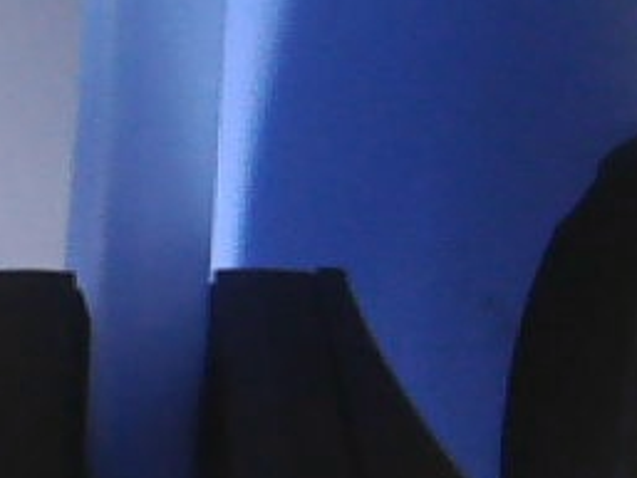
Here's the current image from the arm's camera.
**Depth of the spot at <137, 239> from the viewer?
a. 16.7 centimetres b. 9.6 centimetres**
b.

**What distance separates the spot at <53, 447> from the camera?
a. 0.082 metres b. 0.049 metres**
a.

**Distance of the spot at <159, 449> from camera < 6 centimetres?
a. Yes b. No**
b.

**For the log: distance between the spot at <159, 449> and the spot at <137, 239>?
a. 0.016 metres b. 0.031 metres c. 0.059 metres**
a.

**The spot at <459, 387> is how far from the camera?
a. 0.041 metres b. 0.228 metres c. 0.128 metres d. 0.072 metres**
b.

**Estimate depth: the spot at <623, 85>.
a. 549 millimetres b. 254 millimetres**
b.

